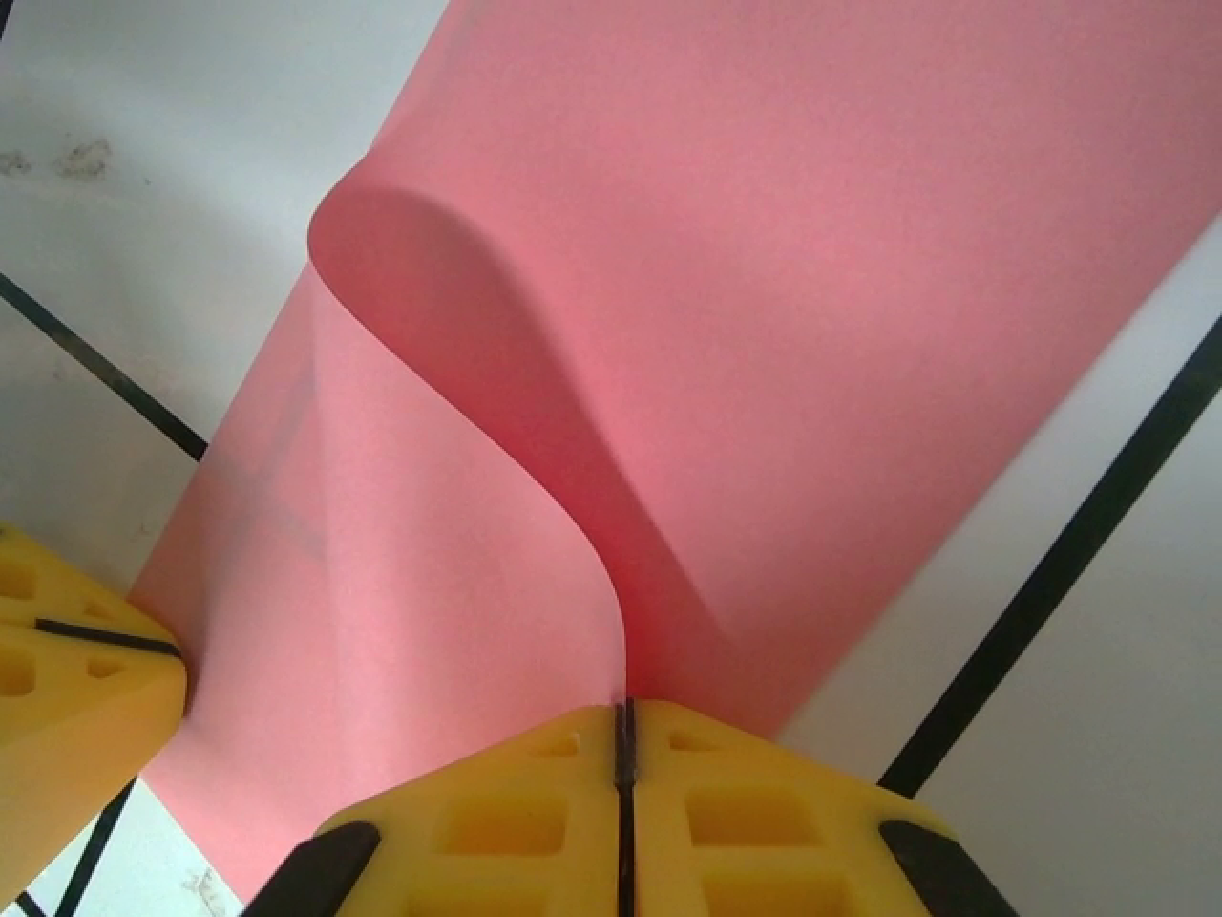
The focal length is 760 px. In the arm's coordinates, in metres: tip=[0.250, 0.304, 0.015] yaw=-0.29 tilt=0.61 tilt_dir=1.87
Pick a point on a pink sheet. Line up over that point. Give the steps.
Pink sheet: pixel (690, 300)
Going straight down, the gripper lands at: (641, 732)
Error right in the picture ≈ 0.009 m
Error up in the picture ≈ 0.055 m
Picture right, in the arm's axes = (cos(yaw), sin(yaw)) = (cos(-0.29), sin(-0.29)) = (0.958, -0.286)
Picture up, in the arm's axes = (-sin(yaw), cos(yaw)) = (0.286, 0.958)
Move = error right * picture right + error up * picture up = 0.009 * (0.958, -0.286) + 0.055 * (0.286, 0.958) = (0.024, 0.050) m
New position = tip + move = (0.250, 0.304) + (0.024, 0.050) = (0.274, 0.354) m
Length of the move = sqrt(0.024^2 + 0.050^2) = 0.055 m
Lined up to begin with (within 0.02 m)? 0.055 >= 0.02, so no
